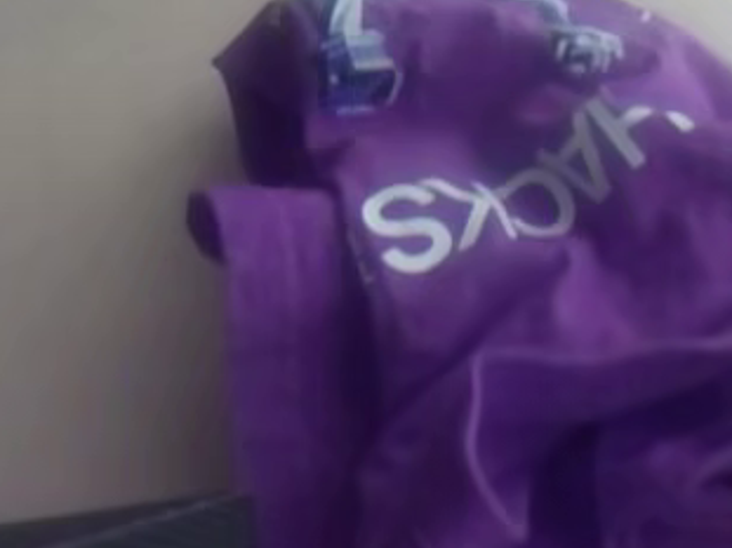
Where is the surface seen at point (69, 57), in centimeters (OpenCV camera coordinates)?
(-17.2, -12.2, 43.0)

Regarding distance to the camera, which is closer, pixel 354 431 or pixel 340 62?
pixel 354 431

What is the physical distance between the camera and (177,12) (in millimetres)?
435

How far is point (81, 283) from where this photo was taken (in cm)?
32.6

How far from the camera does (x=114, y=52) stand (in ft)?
1.39

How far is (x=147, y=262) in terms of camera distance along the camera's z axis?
32.7 centimetres

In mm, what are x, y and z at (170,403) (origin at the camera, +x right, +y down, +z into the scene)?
(-72, 46, 286)

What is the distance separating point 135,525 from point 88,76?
38.2 cm

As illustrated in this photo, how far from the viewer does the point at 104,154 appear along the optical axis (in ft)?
1.22

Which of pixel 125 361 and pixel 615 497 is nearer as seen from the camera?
pixel 615 497

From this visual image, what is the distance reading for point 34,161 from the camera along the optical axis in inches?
15.01

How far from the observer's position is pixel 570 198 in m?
0.21

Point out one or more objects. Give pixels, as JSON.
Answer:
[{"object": "t-shirt", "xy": [601, 335]}]

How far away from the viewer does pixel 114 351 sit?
303 mm

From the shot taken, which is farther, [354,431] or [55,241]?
[55,241]

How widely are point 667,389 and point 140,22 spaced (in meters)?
0.38

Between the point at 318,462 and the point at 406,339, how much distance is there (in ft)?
0.13

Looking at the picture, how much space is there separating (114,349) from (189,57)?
0.17 m
